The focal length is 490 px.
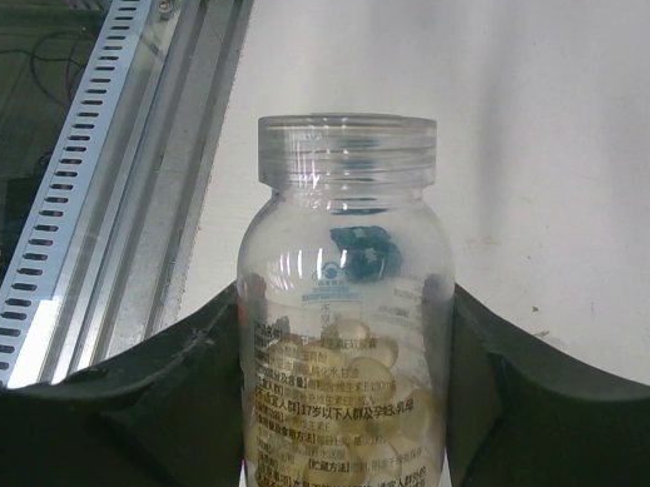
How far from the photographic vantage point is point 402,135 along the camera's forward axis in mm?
95

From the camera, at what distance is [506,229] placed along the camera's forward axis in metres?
0.33

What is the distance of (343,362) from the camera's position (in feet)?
0.32

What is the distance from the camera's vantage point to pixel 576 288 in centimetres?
30.9

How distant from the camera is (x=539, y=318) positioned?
12.01 inches

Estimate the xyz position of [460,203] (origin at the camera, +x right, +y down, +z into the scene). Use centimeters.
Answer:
(9.5, -2.8, 33.7)

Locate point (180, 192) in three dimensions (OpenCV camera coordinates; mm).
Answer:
(-105, -38, 361)

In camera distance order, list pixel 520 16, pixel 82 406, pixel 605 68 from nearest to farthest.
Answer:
pixel 82 406, pixel 605 68, pixel 520 16

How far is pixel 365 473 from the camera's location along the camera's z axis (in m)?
0.10

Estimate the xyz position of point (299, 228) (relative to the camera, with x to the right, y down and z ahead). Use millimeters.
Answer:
(-5, -3, 98)

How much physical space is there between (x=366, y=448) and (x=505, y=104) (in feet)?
1.07

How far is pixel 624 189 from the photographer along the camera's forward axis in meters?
0.33

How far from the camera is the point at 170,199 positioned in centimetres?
35.9

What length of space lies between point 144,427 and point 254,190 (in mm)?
295

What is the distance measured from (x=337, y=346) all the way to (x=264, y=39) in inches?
14.28

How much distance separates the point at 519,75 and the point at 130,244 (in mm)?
318

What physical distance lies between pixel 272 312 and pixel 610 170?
326mm

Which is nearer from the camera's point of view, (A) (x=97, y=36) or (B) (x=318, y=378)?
(B) (x=318, y=378)

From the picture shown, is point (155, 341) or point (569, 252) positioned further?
point (569, 252)

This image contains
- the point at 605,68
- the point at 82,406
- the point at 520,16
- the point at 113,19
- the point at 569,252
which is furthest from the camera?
the point at 113,19

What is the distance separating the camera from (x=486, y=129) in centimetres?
35.5

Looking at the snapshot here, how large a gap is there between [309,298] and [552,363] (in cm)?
4.5
